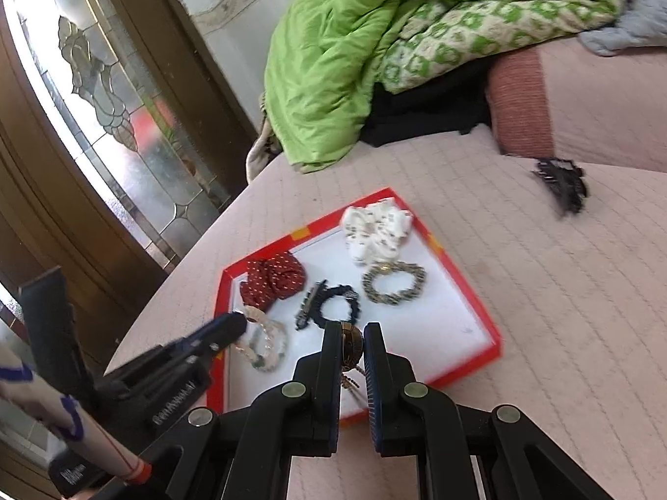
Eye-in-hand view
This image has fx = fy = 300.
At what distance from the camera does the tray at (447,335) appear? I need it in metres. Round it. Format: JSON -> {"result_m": 0.24}
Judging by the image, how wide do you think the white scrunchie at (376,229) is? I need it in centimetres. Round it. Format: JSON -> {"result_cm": 8}
